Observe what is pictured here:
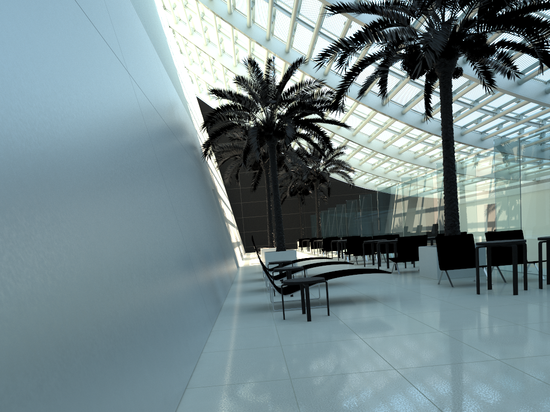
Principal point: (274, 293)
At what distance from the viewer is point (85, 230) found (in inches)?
96.4

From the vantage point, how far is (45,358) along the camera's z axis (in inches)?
64.7

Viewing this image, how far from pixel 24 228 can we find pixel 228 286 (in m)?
8.73

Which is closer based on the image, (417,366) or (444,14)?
(417,366)

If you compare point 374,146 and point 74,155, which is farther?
point 374,146

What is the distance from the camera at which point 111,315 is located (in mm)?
2451

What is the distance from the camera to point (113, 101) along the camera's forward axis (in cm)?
423

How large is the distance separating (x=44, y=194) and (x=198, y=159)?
43.4 ft

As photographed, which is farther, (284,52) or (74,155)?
(284,52)

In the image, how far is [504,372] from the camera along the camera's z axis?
336 centimetres

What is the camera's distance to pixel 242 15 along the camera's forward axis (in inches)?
791

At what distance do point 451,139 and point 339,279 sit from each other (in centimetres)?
378

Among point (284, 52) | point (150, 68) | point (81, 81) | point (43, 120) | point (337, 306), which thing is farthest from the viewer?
point (284, 52)

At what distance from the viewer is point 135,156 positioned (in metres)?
4.42

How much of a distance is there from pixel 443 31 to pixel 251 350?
6636 mm

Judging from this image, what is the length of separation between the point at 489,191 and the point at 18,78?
10.2 metres

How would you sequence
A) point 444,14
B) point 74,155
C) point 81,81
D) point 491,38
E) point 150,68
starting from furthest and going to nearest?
point 491,38
point 444,14
point 150,68
point 81,81
point 74,155

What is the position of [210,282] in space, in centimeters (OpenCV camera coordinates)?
(-101, -17, 733)

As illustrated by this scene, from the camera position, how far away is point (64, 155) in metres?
2.49

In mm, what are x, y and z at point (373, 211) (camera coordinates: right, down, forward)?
(4241, -3549, 20259)

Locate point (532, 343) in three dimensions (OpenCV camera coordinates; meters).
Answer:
(2.25, 0.44, 4.09)

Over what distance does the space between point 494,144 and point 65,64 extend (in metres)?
8.36

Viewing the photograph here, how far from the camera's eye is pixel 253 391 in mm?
3379
